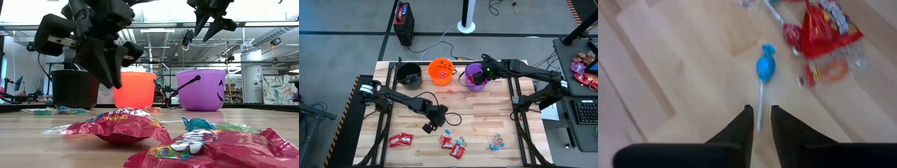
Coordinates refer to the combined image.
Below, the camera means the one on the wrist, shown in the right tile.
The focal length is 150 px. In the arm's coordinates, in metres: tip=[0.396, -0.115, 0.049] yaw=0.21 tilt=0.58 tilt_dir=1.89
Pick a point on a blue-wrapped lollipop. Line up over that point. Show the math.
Blue-wrapped lollipop: at (766, 69)
Where the gripper would land: (762, 114)
Offset right in the picture ≈ 0.006 m
Offset up in the picture ≈ 0.046 m
Picture right, in the arm's axes = (cos(yaw), sin(yaw)) = (cos(0.21), sin(0.21)) = (0.978, 0.208)
Picture up, in the arm's axes = (-sin(yaw), cos(yaw)) = (-0.208, 0.978)
Move = offset right × picture right + offset up × picture up = 0.006 × (0.978, 0.208) + 0.046 × (-0.208, 0.978) = (-0.004, 0.046) m
New position = tip + move = (0.396, -0.115) + (-0.004, 0.046) = (0.392, -0.069) m
Length of the move = √((-0.004)² + 0.046²) = 0.046 m
Lined up before moving (within 0.02 m)? 0.046 ≥ 0.02, so no
